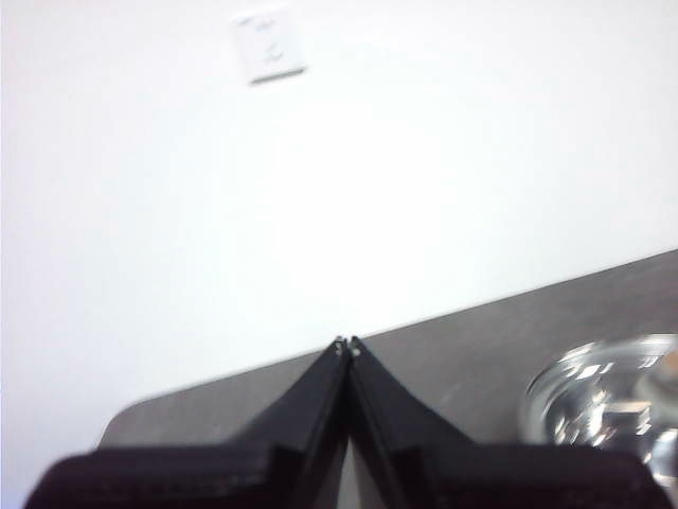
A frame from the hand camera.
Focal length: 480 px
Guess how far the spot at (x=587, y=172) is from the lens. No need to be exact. 87 cm
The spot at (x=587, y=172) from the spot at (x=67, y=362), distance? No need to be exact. 95 cm
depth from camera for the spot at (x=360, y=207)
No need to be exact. 81 cm
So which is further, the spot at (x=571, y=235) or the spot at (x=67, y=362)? the spot at (x=571, y=235)
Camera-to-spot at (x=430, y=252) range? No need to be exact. 86 cm
